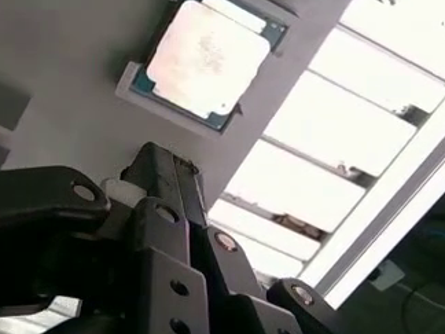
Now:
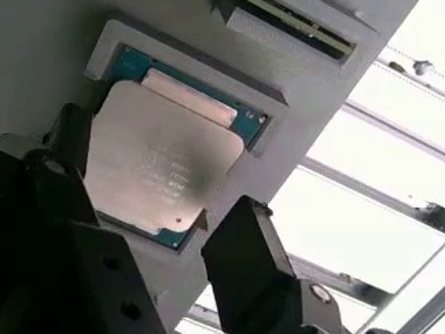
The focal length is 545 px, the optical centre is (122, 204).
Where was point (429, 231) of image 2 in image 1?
[403, 125]
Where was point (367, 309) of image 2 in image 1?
[358, 191]
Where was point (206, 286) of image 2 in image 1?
[239, 167]
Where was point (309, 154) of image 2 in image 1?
[315, 63]
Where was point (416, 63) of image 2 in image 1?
out of view
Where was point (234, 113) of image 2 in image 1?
[264, 24]
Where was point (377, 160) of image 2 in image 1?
[364, 68]
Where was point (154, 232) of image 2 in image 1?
[204, 116]
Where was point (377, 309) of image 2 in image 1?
[365, 192]
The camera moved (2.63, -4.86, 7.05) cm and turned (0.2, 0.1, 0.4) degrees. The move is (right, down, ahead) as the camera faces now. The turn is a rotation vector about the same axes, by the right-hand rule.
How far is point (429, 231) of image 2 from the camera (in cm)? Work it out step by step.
In image 1: (403, 125)
Lens distortion: small
With the camera's turn undone = (403, 125) rotated by (-0.2, -0.1, -0.4) degrees = (401, 125)
Disparity in y = 125 - 231 = -106 px
Pixels from centre = 125 - 204 = -79 px
Depth = (focal length * move down - pixels from centre * move ahead) / disparity = (545 * (-4.86) - (-79) * 7.05) / (-106) = (-2648.7 - (-556.95)) / (-106) = -2091.75 / (-106) = 19.7 cm
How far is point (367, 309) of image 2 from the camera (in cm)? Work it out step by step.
In image 1: (358, 191)
Lens distortion: small
With the camera's turn undone = (358, 191) rotated by (-0.2, -0.1, -0.4) degrees = (357, 191)
Disparity in y = 191 - 309 = -118 px
Pixels from centre = 191 - 204 = -13 px
Depth = (focal length * move down - pixels from centre * move ahead) / disparity = (545 * (-4.86) - (-13) * 7.05) / (-118) = (-2648.7 - (-91.65)) / (-118) = -2557.05 / (-118) = 21.7 cm
